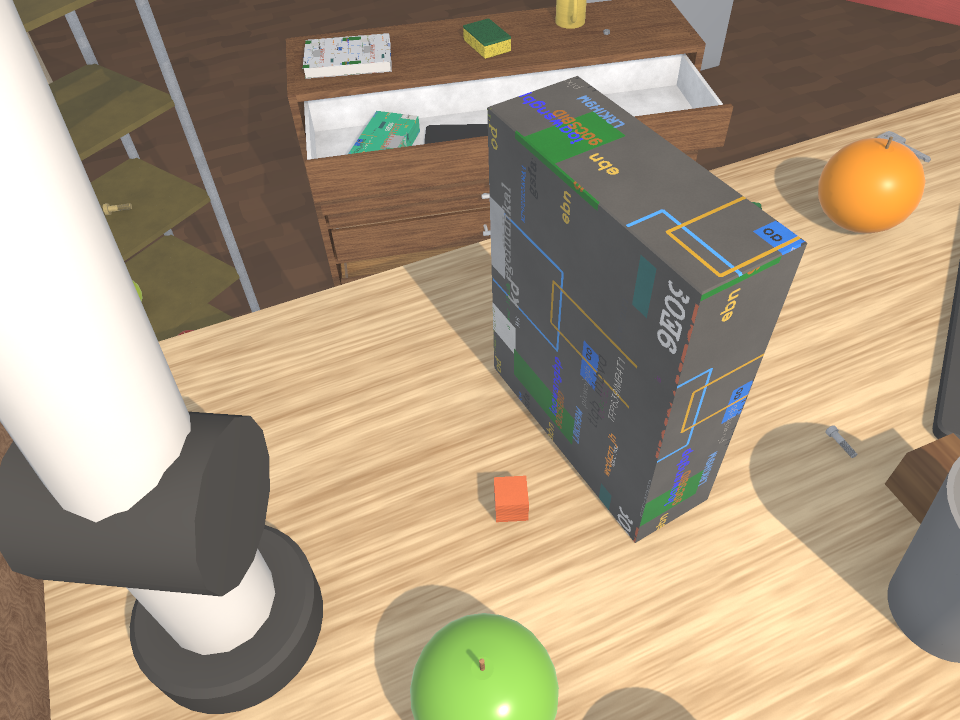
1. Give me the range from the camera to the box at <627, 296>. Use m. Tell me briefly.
Looks like 0.358 m.
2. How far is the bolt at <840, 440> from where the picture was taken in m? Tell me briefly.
0.512 m.
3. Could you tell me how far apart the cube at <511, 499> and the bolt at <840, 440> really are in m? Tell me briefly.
~0.233 m
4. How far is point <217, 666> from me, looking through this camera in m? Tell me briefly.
About 0.398 m.
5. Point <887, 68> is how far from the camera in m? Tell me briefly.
The camera is 2.630 m from point <887, 68>.
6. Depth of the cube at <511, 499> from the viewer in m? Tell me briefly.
Roughly 0.473 m.
